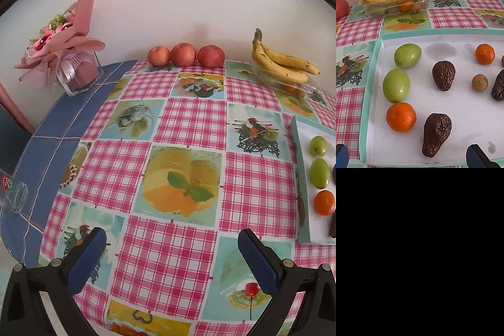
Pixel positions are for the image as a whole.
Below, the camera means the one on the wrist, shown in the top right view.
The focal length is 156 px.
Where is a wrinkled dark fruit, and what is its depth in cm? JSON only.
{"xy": [436, 134], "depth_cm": 17.3}
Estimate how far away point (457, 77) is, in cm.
23.3
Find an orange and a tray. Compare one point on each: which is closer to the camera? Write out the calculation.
Orange: pixel (401, 117), depth ≈ 18.5 cm
Tray: pixel (366, 106), depth ≈ 21.2 cm
Comparison: 18.5 < 21.2
Closer to the camera: orange
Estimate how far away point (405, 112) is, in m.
0.186
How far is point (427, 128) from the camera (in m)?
0.180
